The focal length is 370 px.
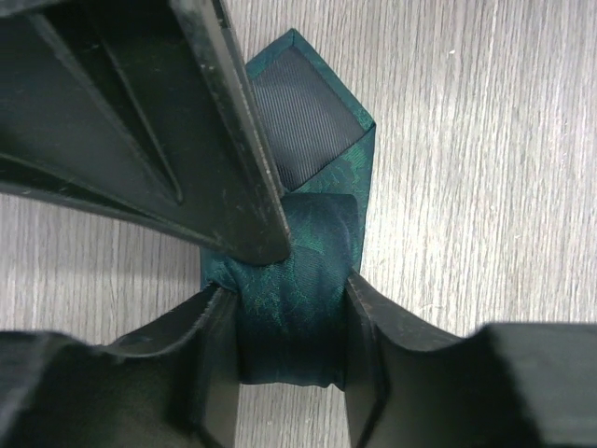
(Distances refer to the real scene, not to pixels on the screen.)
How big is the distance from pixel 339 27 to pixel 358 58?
17 millimetres

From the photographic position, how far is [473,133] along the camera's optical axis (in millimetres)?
173

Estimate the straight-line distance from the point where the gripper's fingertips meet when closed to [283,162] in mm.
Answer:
50

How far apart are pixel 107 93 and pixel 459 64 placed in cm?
16.1

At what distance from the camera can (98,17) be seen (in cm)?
6.4

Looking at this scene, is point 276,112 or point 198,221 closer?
point 198,221

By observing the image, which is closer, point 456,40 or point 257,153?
point 257,153

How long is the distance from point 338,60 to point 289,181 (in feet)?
0.202

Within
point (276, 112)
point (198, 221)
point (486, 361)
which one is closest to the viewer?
point (486, 361)

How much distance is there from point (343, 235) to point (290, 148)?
5.7cm

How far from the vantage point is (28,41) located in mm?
64

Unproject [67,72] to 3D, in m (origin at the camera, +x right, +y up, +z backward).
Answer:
(-0.044, 0.029, -0.069)

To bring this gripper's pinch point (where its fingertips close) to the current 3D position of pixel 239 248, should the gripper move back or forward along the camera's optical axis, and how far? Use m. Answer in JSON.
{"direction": "back", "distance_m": 0.040}

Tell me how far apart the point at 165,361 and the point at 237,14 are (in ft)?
0.535

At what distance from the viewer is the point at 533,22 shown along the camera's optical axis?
0.174 metres

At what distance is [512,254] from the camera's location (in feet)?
0.573

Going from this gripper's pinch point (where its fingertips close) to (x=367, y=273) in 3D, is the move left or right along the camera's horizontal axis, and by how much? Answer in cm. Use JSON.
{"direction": "right", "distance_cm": 3.5}

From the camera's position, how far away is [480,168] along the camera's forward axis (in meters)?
0.173

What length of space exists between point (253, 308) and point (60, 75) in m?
0.081

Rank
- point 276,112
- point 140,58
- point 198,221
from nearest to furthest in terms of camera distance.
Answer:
point 140,58 → point 198,221 → point 276,112

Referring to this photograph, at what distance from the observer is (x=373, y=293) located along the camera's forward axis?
107 mm

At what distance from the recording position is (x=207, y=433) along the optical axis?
81mm

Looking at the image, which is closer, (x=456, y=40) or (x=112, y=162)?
(x=112, y=162)

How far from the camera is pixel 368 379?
81 millimetres

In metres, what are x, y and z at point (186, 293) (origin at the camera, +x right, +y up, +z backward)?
(-0.052, -0.031, -0.169)

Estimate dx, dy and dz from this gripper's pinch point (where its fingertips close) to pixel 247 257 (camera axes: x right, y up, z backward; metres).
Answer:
(-0.013, 0.009, 0.036)

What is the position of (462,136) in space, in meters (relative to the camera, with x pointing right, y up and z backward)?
(0.077, 0.042, -0.173)
